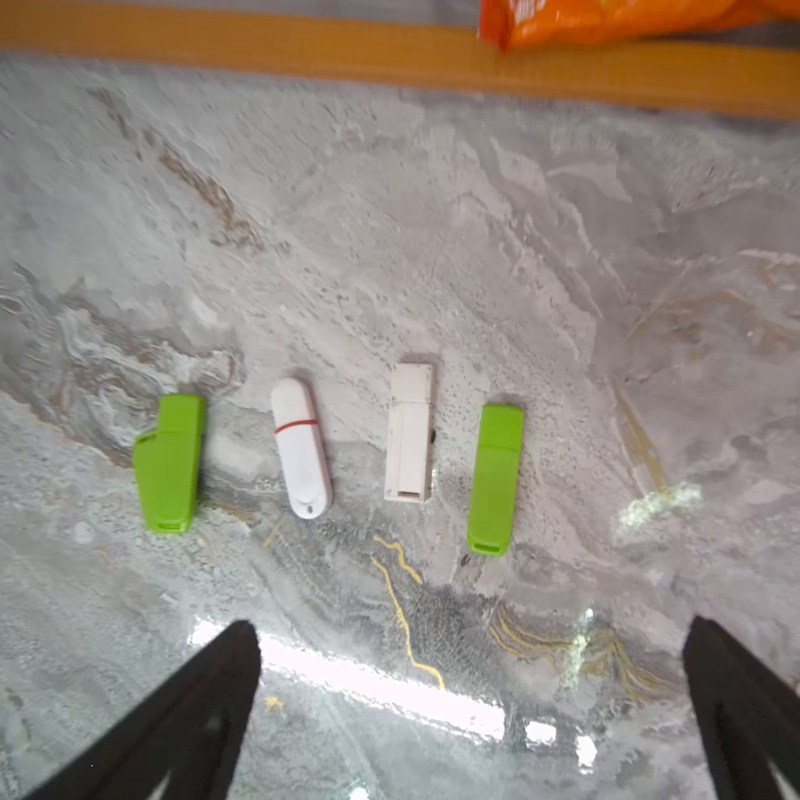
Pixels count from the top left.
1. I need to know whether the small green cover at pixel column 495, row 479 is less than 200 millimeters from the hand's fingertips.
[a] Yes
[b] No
[a]
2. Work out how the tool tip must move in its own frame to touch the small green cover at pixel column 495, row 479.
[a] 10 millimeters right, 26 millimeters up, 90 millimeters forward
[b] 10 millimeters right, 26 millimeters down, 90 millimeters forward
[b]
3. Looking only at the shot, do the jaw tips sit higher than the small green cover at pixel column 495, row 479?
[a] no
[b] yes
[a]
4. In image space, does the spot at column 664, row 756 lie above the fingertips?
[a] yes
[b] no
[b]
